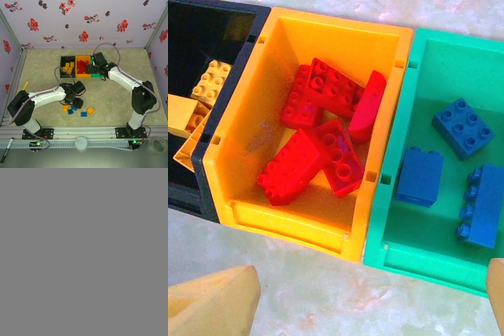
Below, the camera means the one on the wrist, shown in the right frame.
sensor-to-black bin at pixel (232, 29) distance:
0.25 meters
wrist-cam TCP alignment to the black bin at pixel (232, 29):
Left: 0.13 meters, up: 0.08 meters
the orange bin at pixel (291, 224) offset from the fingertips along pointing direction:
0.10 meters
the orange bin at pixel (291, 224) sideways distance from gripper:
Left: 0.06 meters
